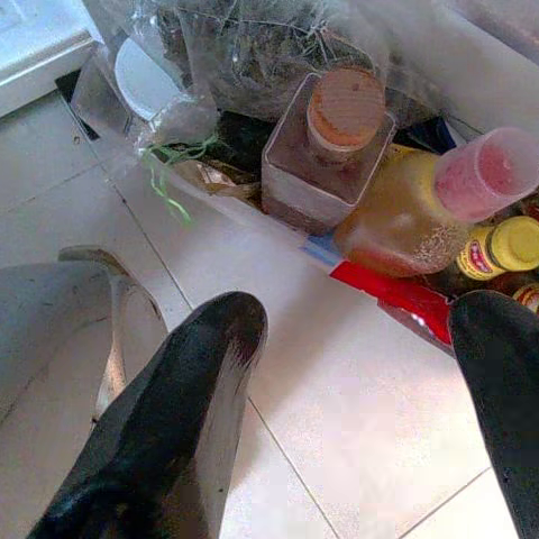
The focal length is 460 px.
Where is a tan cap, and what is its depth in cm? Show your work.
Location: (347, 106)
Opposite edges: (346, 69), (346, 151)
Apparent span = 151 - 69 = 82 px
Real span ≈ 3.5 cm
Depth = focal length × real span / apparent span = 460 × 3.5 / 82 = 19.6 cm
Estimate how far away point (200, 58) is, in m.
0.28
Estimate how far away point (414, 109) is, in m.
0.30
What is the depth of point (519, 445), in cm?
7.3
